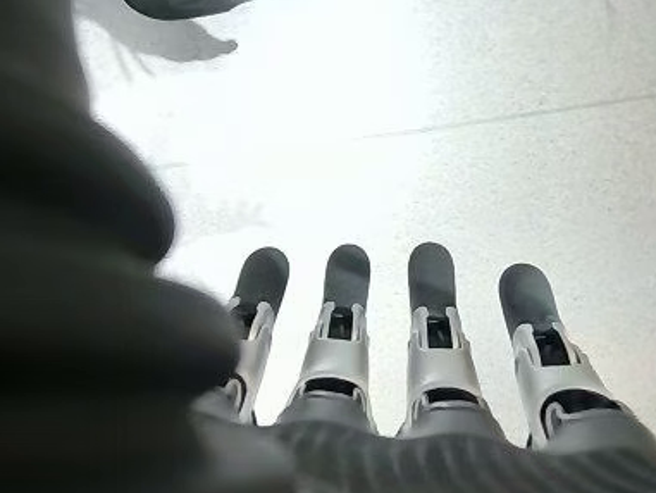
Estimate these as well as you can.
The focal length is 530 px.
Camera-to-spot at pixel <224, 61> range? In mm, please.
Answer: 501 millimeters.
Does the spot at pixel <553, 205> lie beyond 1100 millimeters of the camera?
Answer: No.
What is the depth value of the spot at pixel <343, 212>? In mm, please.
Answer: 568 millimeters.
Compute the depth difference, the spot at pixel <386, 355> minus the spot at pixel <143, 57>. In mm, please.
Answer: 142 millimeters.
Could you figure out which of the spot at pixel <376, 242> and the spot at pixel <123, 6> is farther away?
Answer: The spot at pixel <376, 242>.
